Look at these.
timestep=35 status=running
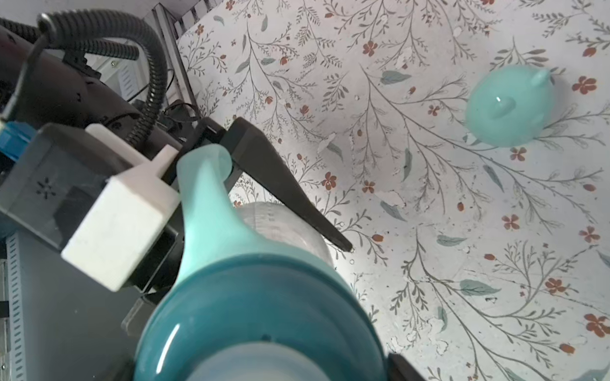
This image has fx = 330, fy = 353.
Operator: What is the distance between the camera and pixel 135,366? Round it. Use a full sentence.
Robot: From the lens, pixel 135,366 is about 8 cm away.
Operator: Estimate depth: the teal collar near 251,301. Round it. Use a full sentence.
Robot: The distance between the lens and the teal collar near 251,301 is 7 cm.
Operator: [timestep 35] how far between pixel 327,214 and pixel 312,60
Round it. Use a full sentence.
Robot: The 3D distance between pixel 327,214 and pixel 312,60 comes to 20 cm.
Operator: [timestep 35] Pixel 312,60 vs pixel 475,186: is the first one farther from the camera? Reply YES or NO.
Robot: YES
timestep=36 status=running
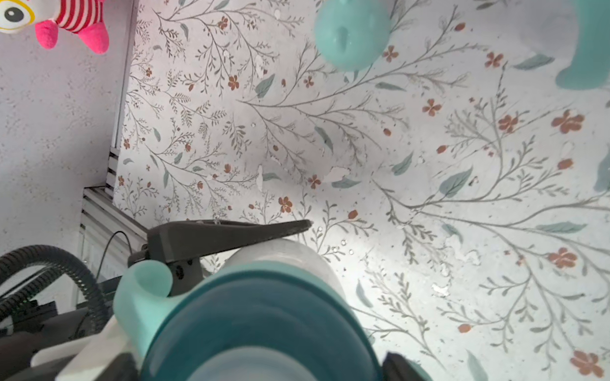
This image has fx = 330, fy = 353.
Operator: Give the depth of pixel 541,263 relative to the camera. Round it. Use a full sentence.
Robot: From the viewpoint of this photo, pixel 541,263 is 29 cm away.
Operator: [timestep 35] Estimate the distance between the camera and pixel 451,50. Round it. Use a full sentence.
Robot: The picture puts pixel 451,50 at a depth of 39 cm.
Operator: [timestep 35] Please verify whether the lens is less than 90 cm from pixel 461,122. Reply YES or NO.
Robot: YES
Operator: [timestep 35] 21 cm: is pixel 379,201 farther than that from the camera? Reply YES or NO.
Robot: YES
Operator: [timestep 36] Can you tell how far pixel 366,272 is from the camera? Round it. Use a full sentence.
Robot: Pixel 366,272 appears at a camera distance of 35 cm.
